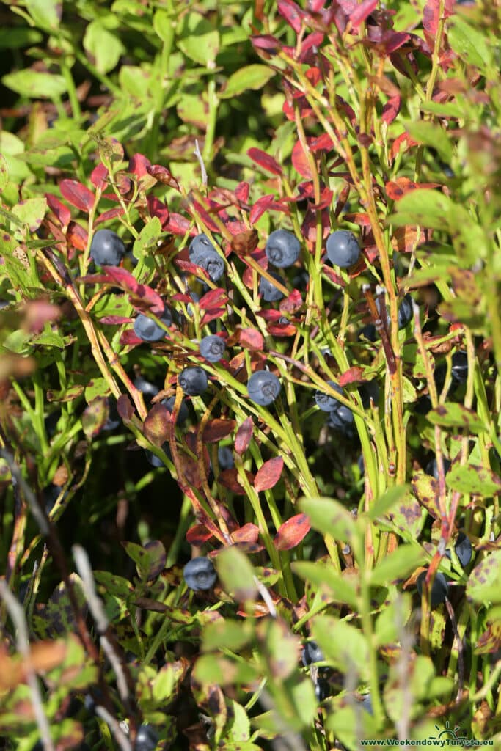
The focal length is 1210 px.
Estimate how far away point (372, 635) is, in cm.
26.2
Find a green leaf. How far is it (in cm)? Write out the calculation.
Location: (342, 645)
Edge pixels: (315, 617), (368, 676)
Apparent size = √((368 − 315)² + (676 − 617)²) = 79 px
Actual size ≈ 1.7 cm
Distance = focal length × actual size / apparent size = 1210 × 1.7 / 79 = 26.0 cm
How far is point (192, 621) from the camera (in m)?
0.33
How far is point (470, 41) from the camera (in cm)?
31.9
